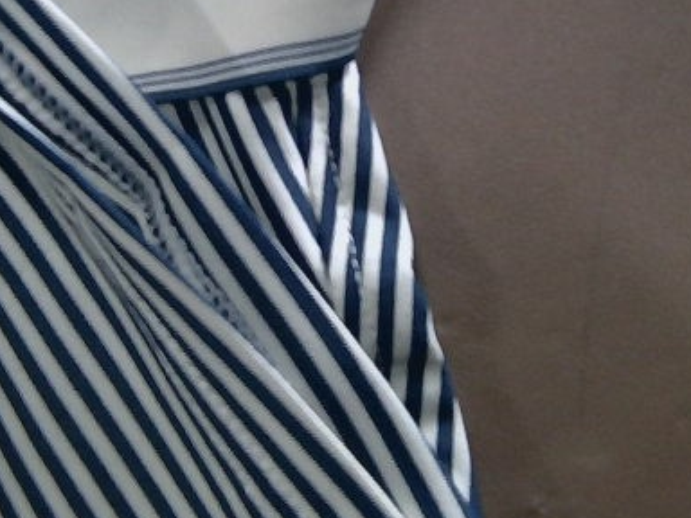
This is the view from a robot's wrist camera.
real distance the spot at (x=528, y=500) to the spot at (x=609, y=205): 2.2in
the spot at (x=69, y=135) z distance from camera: 6.1in
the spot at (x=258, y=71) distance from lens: 6.2in
